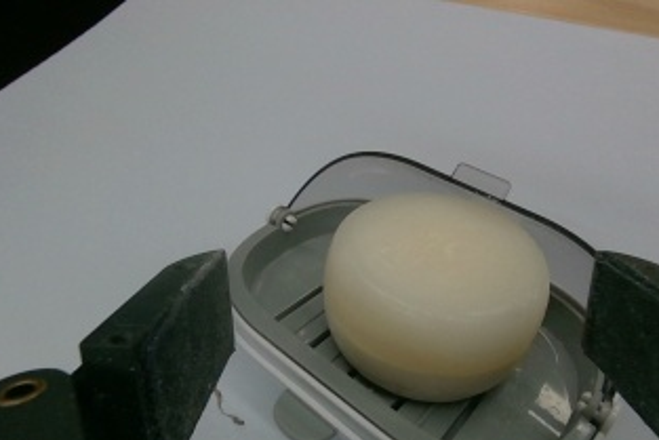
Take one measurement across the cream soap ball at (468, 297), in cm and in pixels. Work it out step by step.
Actual span ≈ 6.3 cm
Edges: (325, 297), (548, 297)
Apparent span = 548 − 325 = 223 px
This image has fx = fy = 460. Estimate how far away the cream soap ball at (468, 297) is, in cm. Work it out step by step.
Distance from the camera = focal length × actual span ÷ apparent span = 460 × 6.3 ÷ 223 = 13.0 cm
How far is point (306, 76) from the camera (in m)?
0.302
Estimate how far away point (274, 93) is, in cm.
29.9
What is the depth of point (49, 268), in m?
0.253
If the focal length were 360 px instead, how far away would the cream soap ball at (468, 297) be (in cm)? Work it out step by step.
Distance from the camera = focal length × actual span ÷ apparent span = 360 × 6.3 ÷ 223 = 10.2 cm
